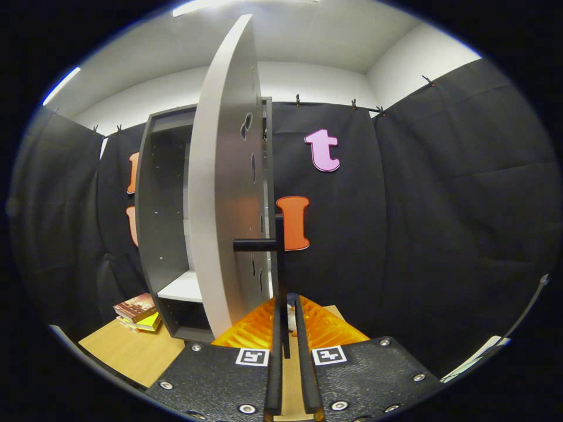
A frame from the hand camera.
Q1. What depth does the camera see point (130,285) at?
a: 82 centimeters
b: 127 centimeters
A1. a

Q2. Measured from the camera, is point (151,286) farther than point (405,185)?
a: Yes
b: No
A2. b

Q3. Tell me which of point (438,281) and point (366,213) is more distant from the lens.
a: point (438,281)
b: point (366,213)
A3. b

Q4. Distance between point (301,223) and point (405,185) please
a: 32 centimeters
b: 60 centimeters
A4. b

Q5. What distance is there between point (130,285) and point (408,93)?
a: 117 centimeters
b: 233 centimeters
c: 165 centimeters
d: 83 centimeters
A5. b

